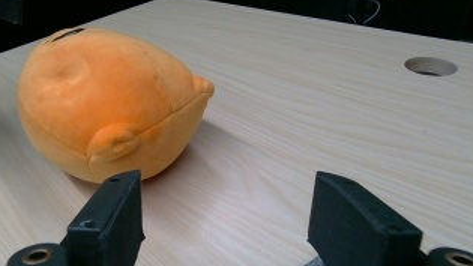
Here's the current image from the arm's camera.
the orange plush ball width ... 5.1 inches.
